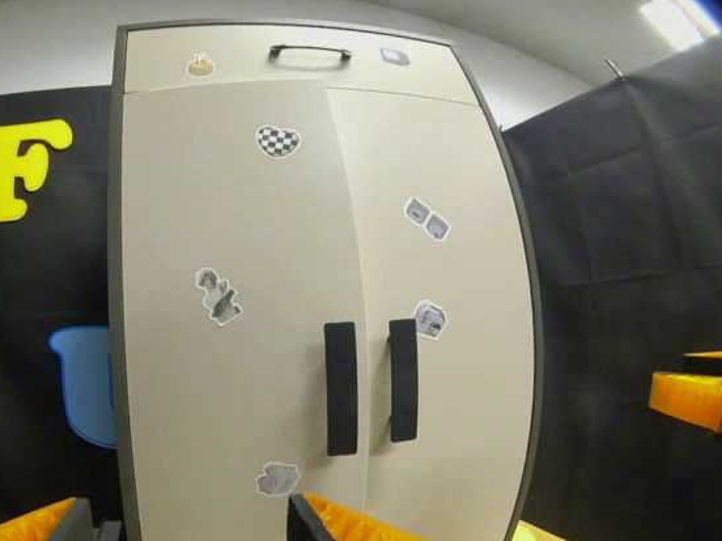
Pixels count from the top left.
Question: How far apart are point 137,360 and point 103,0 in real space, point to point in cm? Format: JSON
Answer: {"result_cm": 161.7}

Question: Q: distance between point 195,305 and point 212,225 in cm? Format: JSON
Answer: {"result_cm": 9.8}

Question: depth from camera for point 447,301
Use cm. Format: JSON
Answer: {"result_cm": 51.9}

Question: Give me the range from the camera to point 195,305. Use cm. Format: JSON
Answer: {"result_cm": 39.5}

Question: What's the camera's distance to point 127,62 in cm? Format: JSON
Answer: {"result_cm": 48.0}

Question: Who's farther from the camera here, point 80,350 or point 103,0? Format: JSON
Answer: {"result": "point 103,0"}

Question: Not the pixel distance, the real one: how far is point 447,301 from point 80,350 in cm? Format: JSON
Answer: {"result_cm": 77.9}

